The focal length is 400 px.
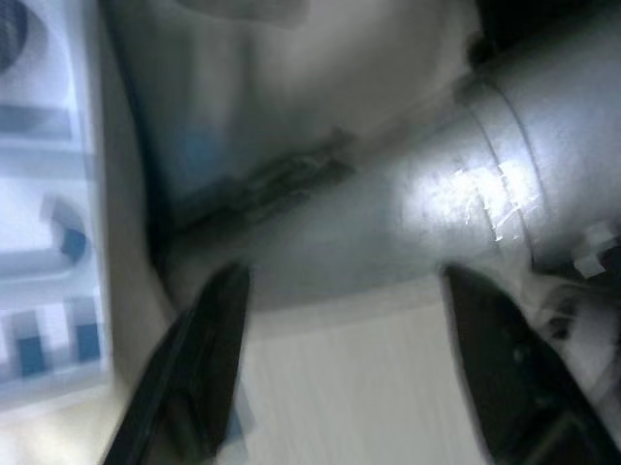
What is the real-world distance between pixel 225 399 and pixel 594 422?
67 mm

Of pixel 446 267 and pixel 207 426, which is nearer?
pixel 207 426

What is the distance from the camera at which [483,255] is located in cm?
15.1

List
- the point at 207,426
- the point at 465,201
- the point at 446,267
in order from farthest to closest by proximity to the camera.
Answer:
the point at 465,201
the point at 446,267
the point at 207,426

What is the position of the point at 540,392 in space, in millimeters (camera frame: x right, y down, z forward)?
(38, 25, 67)

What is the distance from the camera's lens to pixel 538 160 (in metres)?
0.125

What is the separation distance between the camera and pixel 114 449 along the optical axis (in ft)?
0.197

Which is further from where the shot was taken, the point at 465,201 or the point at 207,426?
the point at 465,201

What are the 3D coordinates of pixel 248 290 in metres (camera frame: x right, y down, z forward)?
(-0.018, 0.013, 0.109)

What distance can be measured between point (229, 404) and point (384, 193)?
0.263ft

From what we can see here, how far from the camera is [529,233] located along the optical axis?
134 millimetres

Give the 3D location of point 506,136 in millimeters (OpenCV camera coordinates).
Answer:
(58, -33, 121)

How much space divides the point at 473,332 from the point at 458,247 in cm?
4.7

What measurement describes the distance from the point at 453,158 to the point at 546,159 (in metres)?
0.028

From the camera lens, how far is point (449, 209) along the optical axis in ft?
0.458

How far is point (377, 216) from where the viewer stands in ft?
0.446

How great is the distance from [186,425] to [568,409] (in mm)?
63

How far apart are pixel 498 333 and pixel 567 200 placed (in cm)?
7.5

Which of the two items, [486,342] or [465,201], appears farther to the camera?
[465,201]

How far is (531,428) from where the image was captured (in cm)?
7.0

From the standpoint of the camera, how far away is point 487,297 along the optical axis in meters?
0.087

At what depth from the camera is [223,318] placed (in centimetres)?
8.4

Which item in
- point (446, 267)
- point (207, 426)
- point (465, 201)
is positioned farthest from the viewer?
point (465, 201)
